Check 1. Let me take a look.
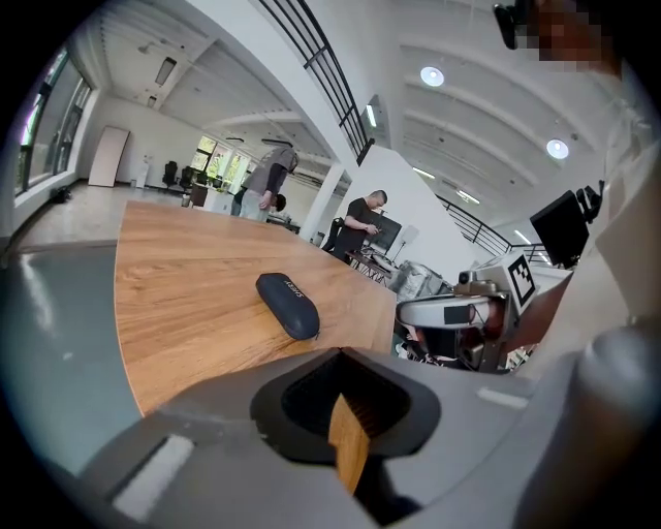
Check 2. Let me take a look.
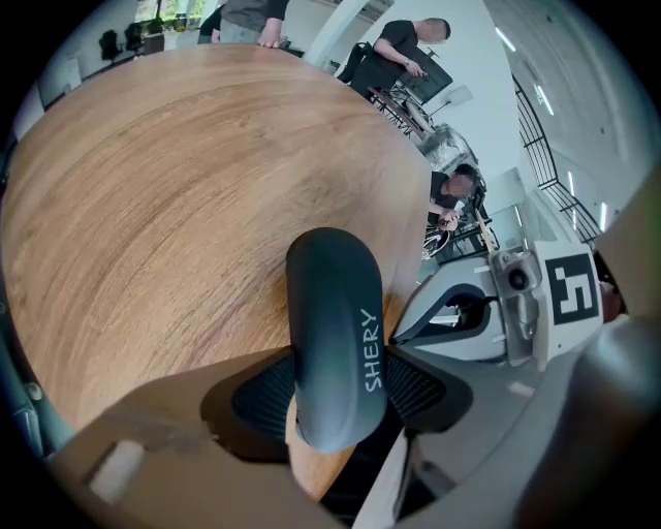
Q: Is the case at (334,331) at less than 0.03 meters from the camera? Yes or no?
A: no
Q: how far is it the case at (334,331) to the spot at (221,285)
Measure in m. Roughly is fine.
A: about 0.1 meters
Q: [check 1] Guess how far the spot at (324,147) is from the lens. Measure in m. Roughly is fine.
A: about 2.8 meters
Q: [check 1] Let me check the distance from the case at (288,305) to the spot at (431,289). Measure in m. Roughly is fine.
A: about 2.7 meters
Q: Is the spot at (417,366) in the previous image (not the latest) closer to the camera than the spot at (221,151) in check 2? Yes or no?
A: yes
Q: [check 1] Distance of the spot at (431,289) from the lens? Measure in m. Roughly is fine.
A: about 2.3 meters
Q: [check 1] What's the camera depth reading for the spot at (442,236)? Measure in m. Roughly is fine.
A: about 3.5 meters
